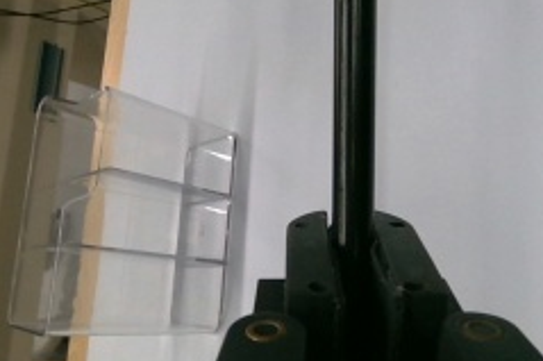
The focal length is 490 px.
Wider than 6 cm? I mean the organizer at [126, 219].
Yes

